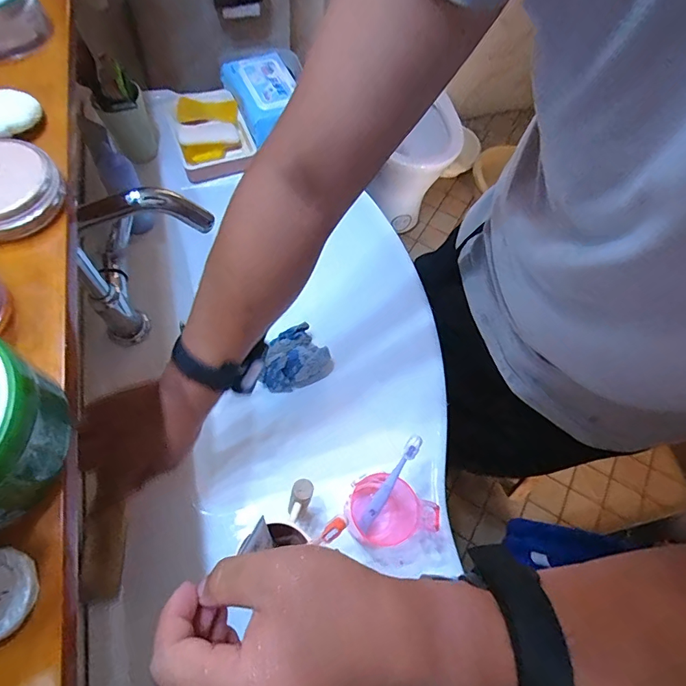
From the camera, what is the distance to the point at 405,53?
10.40 inches

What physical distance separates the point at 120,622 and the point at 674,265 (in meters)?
0.571

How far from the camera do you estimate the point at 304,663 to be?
0.179 meters

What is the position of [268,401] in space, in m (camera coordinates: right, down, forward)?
(-0.129, 0.100, 0.699)

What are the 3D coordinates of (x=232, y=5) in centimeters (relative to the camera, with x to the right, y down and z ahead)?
(-28.9, -87.1, 108.1)

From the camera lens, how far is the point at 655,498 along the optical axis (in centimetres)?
136.9

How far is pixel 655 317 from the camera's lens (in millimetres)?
289

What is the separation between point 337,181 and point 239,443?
444mm

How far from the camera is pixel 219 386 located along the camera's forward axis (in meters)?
0.416

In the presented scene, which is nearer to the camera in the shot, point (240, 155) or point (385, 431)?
point (385, 431)

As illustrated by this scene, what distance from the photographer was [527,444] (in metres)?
0.700

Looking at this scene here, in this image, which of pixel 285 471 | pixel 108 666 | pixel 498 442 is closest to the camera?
pixel 108 666

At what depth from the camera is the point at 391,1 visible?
247 millimetres

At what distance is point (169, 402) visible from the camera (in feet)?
1.395

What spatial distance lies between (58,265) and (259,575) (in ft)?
0.760

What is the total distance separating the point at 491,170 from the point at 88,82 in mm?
1542

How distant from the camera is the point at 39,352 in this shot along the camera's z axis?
0.760 ft

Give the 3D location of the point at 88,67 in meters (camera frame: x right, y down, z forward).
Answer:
(-0.360, -0.388, 0.571)

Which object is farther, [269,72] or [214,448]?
[269,72]

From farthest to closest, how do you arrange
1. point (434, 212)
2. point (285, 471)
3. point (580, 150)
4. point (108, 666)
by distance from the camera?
point (434, 212)
point (285, 471)
point (108, 666)
point (580, 150)

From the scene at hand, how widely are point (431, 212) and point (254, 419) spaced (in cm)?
141.7

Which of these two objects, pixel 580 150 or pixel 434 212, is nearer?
pixel 580 150

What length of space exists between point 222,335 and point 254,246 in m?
0.090
